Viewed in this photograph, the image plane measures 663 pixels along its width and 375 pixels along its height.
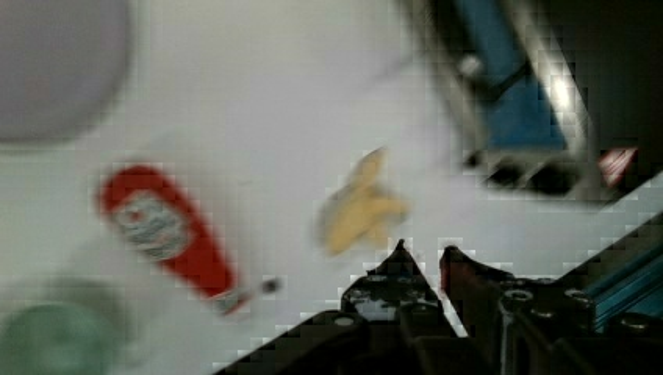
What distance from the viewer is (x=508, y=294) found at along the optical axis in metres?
0.13

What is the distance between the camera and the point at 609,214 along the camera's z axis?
550mm

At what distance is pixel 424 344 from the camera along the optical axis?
8.9 cm

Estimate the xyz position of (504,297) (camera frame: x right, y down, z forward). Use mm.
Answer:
(43, 30, 127)

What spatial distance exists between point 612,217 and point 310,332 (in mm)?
546

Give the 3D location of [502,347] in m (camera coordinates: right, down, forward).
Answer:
(0.043, 0.043, 0.127)

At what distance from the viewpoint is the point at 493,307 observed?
0.436 feet

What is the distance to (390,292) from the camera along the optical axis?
12.9 centimetres

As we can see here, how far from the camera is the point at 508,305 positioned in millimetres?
124

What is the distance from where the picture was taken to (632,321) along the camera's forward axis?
4.37 inches

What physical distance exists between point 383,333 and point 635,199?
55.0cm

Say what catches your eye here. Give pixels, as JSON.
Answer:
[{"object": "oven", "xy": [507, 100]}]

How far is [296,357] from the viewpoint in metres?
0.10

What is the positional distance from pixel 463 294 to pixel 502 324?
3.2cm
